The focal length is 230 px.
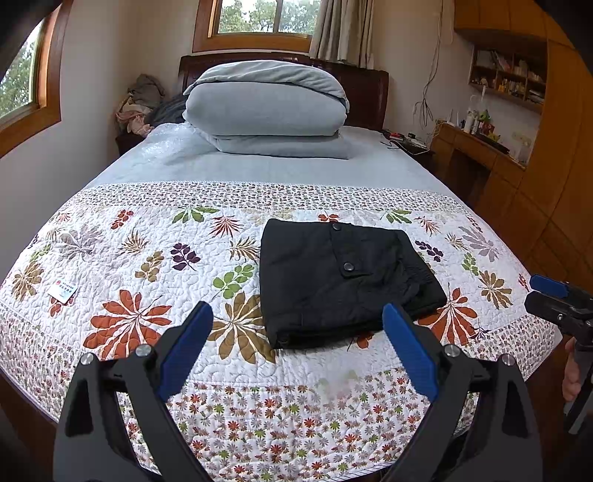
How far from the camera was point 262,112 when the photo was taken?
0.82m

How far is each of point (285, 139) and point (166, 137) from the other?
0.62 meters

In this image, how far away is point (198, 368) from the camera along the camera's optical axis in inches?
10.46

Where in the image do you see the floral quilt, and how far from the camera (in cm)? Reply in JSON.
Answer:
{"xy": [147, 296], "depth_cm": 34.0}

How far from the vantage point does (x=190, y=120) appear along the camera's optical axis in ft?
2.62

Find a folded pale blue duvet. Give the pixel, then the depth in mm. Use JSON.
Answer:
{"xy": [266, 106], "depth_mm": 816}

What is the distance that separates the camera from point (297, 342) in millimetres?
297

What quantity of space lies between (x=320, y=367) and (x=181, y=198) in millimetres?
605

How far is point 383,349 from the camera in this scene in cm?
32.1

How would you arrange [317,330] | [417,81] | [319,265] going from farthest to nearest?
[417,81]
[319,265]
[317,330]

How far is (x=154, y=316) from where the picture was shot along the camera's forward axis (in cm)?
31.4

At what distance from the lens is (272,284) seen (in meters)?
0.32

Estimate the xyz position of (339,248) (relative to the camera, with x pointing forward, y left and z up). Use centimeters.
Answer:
(38.6, -7.3, -0.6)

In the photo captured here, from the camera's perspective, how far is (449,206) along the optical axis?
761mm

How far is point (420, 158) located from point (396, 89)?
2.440ft

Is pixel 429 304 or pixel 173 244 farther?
pixel 173 244

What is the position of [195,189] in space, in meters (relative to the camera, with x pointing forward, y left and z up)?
(0.682, 0.333, 0.184)

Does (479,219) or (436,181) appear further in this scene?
(436,181)

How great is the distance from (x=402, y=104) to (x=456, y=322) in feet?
7.32

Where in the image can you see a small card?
(62, 291)
